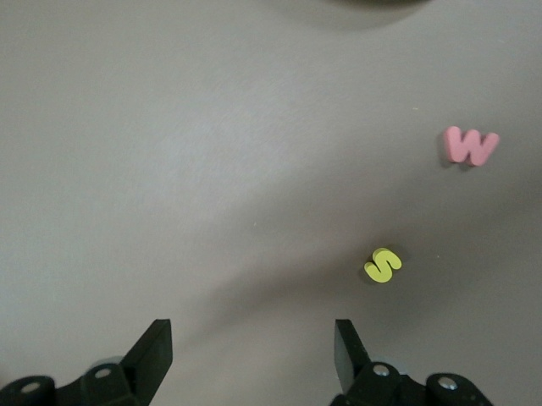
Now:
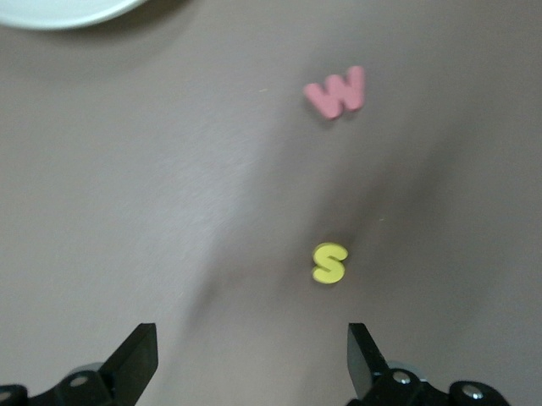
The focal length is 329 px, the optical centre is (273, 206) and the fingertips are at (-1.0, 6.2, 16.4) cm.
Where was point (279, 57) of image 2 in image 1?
[443, 92]
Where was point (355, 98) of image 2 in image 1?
[479, 157]
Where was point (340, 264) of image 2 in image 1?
[391, 270]
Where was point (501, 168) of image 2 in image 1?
out of view
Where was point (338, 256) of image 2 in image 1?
[393, 264]
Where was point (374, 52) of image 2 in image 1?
[514, 131]
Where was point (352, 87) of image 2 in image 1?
[483, 148]
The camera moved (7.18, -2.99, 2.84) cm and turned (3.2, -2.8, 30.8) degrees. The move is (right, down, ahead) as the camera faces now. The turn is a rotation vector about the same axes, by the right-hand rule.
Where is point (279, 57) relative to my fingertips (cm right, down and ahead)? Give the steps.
Match in image 1: (443, 92)
Lens distortion: small
Without the rotation = (443, 92) rotated by (-3.2, 2.8, -30.8) degrees = (380, 35)
Shift in x = 380 - 279 = 101 px
Pixels from centre = 380 - 273 = 107 px
Depth = (focal length · move right - pixels from centre · move ahead) / shift = (329 · 7.18 - 107 · 2.84) / 101 = (2362.22 - 303.88) / 101 = 2058.34 / 101 = 20.4 cm
Right of the camera = (x - centre x) · depth / focal length = (279 - 273) · 20.4 / 329 = 0.4 cm
Down from the camera = (y - centre y) · depth / focal length = (57 - 206) · 20.4 / 329 = -9.2 cm
Offset = (right, down, depth) - fingertips = (0.4, -9.2, 20.4) - (-1.0, 6.2, 16.4) = (1.4, -15.4, 4.0) cm
If I closed now, would that point be between the fingertips? no
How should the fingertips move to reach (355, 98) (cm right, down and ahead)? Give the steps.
Match in image 1: (479, 157)
Lens distortion: small
Without the rotation = (479, 157) rotated by (-3.2, 2.8, -30.8) degrees = (447, 70)
Shift in x = 447 - 355 = 92 px
Pixels from centre = 447 - 273 = 174 px
Depth = (focal length · move right - pixels from centre · move ahead) / shift = (329 · 7.18 - 174 · 2.84) / 92 = (2362.22 - 494.16) / 92 = 1868.06 / 92 = 20.3 cm
Right of the camera = (x - centre x) · depth / focal length = (355 - 273) · 20.3 / 329 = 5.1 cm
Down from the camera = (y - centre y) · depth / focal length = (98 - 206) · 20.3 / 329 = -6.7 cm
Offset = (right, down, depth) - fingertips = (5.1, -6.7, 20.3) - (-1.0, 6.2, 16.4) = (6.1, -12.9, 3.9) cm
If I closed now, would that point be between the fingertips? no
